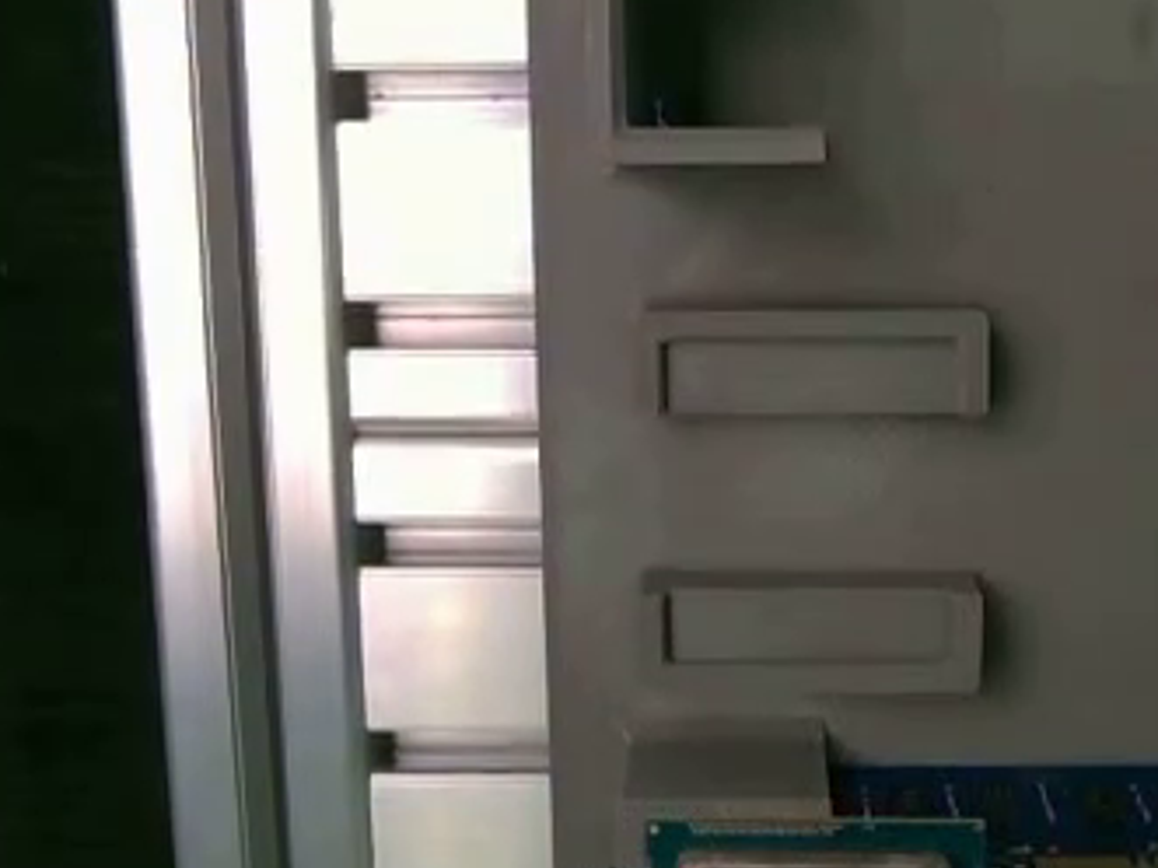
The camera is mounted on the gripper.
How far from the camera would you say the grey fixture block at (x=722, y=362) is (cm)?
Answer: 23 cm
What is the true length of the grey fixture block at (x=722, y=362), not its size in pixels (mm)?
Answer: 56 mm
